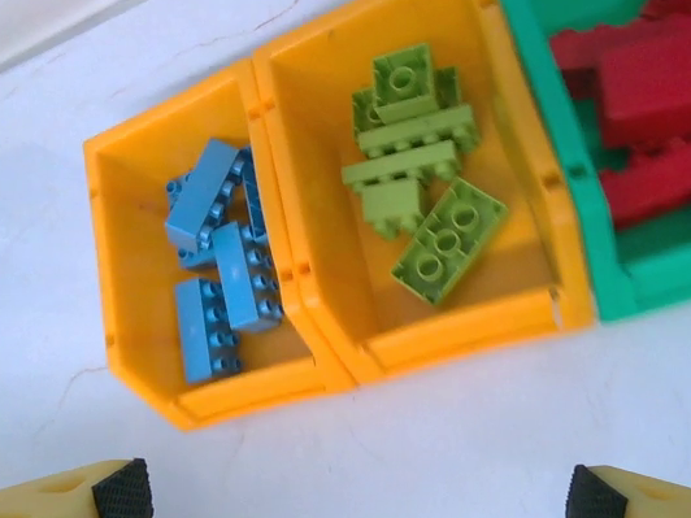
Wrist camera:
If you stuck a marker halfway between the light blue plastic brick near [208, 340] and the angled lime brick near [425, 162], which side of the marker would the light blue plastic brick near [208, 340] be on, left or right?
Left
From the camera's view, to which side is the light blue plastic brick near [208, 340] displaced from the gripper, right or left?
Left
